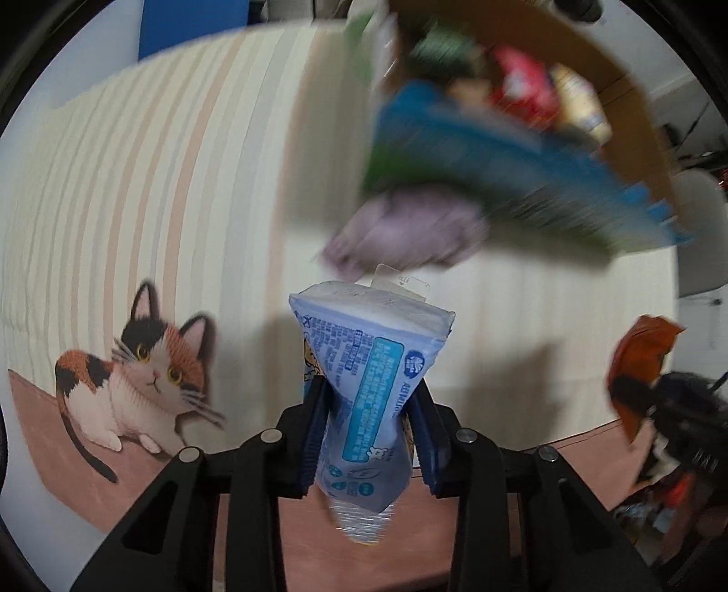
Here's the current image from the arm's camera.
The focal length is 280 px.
<question>what depth is the point at (244, 194) at
A. 20.9 cm
B. 45.5 cm
C. 99.0 cm</question>
<answer>A</answer>
<question>how far is it the point at (281, 368) to the point at (244, 194)
A. 15.2 cm
B. 27.3 cm
C. 8.4 cm</question>
<answer>A</answer>
<question>Tell me the distance from the viewpoint to the point at (281, 368).
A. 8.4 cm
B. 13.5 cm
C. 21.7 cm
D. 5.2 cm</question>
<answer>C</answer>
<question>Compute the norm of the vector from the point at (409, 513) to the point at (260, 247).
A. 29.6 cm
B. 56.2 cm</question>
<answer>A</answer>
<question>How far back from the lens is the point at (421, 368)?
A. 13.8 cm
B. 20.5 cm
C. 9.3 cm</question>
<answer>C</answer>
<question>The point at (270, 130) is how far from the camera?
A. 20.9 cm
B. 12.2 cm</question>
<answer>A</answer>
<question>Depth reading at the point at (390, 363)?
A. 17.9 cm
B. 9.3 cm</question>
<answer>B</answer>
